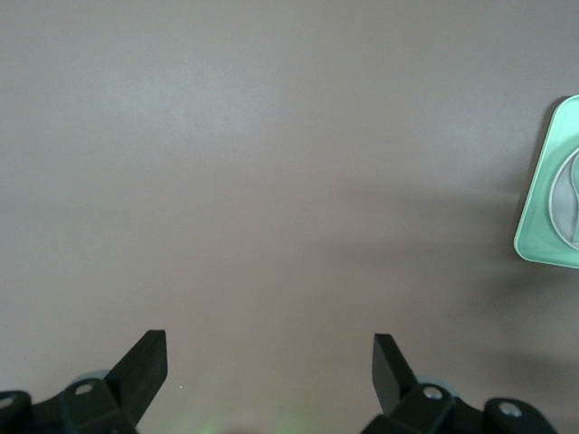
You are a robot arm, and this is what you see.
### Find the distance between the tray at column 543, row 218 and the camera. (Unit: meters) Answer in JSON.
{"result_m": 0.56}

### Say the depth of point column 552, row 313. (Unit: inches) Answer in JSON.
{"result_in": 24}

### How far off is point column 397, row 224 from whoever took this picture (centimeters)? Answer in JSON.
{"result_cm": 58}

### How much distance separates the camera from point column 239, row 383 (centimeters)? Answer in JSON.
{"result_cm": 66}

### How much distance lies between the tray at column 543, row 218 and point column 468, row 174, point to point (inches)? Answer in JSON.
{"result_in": 6}

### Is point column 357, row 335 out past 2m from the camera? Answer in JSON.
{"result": false}

